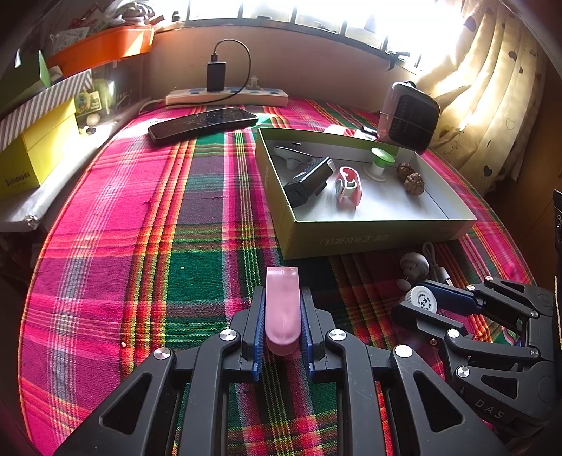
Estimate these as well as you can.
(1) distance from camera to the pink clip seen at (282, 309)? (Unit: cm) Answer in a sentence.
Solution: The pink clip seen at (282, 309) has a depth from the camera of 10 centimetres.
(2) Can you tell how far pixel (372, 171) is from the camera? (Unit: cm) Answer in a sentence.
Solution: The depth of pixel (372, 171) is 25 centimetres.
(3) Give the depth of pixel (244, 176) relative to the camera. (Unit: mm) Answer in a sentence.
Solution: The depth of pixel (244, 176) is 207 millimetres.
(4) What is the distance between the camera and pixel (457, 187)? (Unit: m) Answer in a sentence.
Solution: From the lens, pixel (457, 187) is about 0.33 metres away.
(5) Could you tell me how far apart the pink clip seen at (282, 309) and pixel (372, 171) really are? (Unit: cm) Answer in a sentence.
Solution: The estimated distance from pixel (372, 171) to the pink clip seen at (282, 309) is 22 centimetres.
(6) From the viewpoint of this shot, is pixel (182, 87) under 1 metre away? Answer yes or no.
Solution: Yes.
